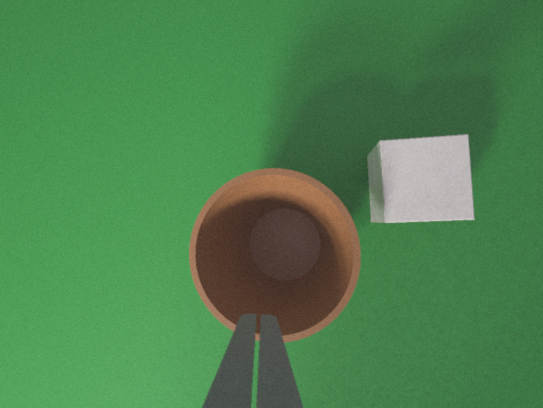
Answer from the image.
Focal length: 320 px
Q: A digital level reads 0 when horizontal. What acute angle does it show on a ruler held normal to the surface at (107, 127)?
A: about 90 deg
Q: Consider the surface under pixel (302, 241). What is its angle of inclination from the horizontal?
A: about 0 deg
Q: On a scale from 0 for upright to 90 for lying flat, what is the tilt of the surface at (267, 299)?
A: about 15 deg
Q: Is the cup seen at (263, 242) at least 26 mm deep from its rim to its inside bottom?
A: yes
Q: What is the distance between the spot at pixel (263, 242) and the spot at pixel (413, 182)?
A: about 82 mm
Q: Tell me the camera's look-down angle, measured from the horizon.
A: about 82 deg
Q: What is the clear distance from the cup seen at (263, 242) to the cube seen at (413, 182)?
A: about 17 mm
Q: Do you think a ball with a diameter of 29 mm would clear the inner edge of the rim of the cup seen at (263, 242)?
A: yes
